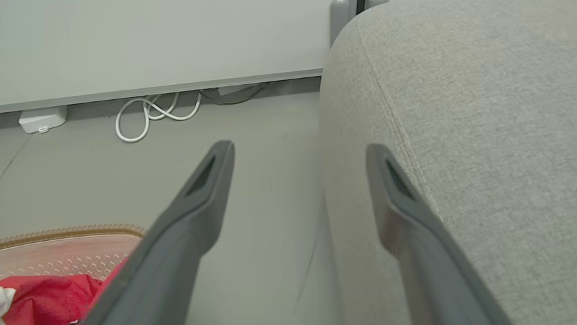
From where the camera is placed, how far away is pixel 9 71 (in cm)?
68.5

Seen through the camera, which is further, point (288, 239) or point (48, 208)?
point (48, 208)

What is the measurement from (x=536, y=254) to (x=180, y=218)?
0.163 m

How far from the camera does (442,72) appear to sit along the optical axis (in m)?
0.251

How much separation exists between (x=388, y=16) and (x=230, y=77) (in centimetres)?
47.1

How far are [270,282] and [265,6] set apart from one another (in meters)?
0.499

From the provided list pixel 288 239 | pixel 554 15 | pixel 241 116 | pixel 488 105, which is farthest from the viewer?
pixel 241 116

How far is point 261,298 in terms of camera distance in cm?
50.2

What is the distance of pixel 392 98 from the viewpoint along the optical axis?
0.259 metres

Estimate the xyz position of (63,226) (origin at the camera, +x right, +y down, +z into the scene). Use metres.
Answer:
(-0.400, 0.113, 0.611)

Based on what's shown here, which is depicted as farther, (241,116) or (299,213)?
(241,116)

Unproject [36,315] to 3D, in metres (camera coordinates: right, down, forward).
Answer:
(-0.263, 0.160, 0.361)

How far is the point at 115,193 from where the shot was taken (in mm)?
653

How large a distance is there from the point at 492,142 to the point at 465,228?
0.196 feet

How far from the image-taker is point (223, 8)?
630 mm

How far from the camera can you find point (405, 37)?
0.301 meters

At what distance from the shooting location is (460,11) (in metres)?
0.312

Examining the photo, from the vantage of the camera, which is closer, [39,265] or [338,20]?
[39,265]

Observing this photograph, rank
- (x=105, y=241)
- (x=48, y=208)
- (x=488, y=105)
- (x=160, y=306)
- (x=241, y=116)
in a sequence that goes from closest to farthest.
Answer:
(x=160, y=306) → (x=488, y=105) → (x=105, y=241) → (x=48, y=208) → (x=241, y=116)

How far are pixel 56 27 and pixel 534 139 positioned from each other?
777 millimetres

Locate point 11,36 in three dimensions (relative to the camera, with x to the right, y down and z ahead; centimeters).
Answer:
(-53.8, -24.3, 63.0)

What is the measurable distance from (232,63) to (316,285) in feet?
1.582

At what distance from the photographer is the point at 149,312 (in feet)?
0.208
